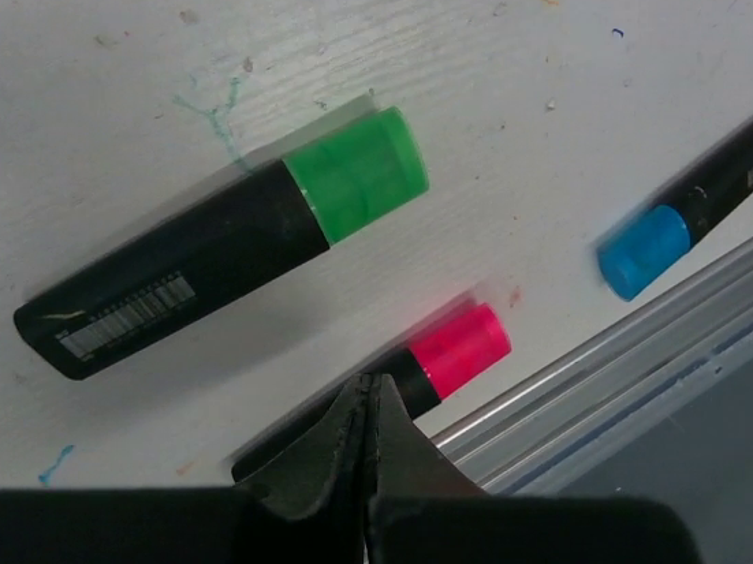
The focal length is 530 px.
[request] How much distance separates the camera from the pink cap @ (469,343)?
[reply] 18.8 cm
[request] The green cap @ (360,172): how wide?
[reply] 3.2 cm
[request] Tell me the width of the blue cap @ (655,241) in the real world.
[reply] 2.3 cm
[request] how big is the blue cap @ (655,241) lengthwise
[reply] 3.7 cm
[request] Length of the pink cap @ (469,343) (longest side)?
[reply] 3.2 cm
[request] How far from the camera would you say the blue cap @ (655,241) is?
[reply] 20.8 cm
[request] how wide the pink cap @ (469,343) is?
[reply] 2.2 cm
